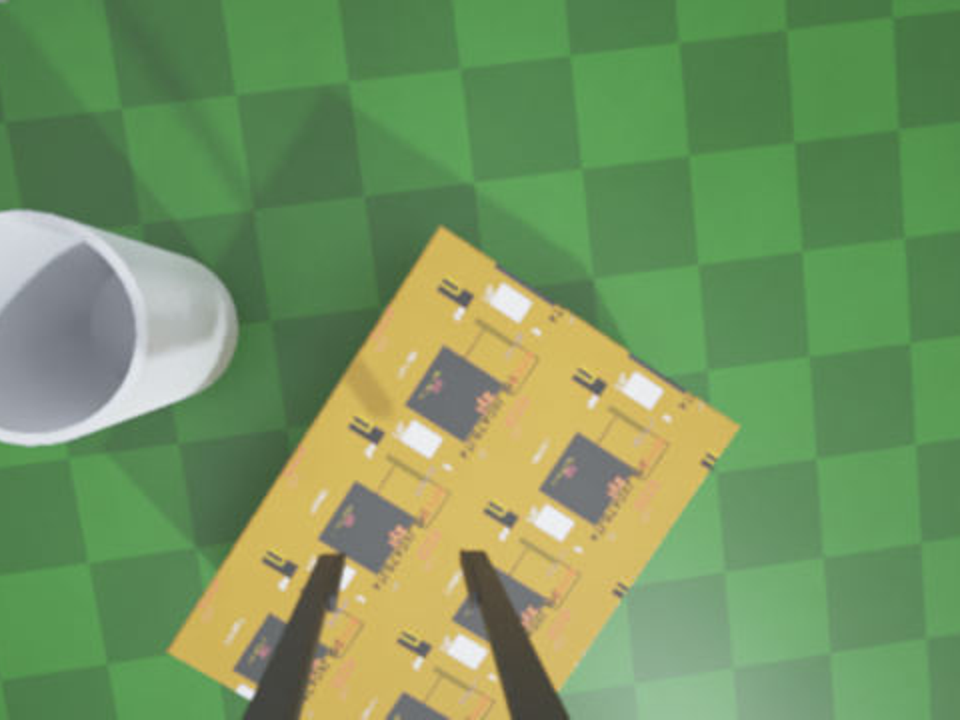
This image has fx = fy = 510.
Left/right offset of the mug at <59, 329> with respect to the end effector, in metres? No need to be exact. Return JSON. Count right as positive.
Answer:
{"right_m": -0.14}
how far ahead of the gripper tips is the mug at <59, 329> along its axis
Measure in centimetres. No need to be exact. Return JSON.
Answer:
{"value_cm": 6}
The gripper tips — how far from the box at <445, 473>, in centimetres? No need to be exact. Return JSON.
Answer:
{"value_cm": 4}
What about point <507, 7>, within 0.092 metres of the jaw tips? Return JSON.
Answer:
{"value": false}
